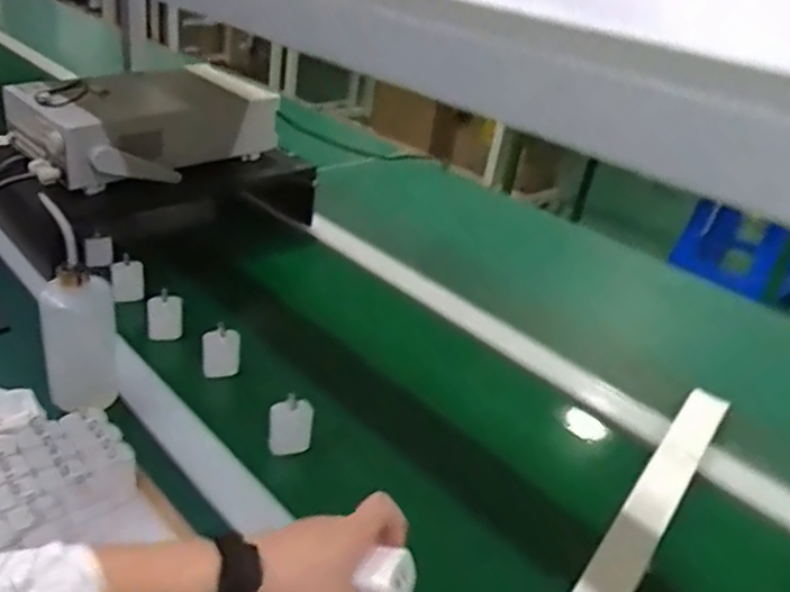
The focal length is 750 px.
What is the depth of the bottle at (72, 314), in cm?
81.4
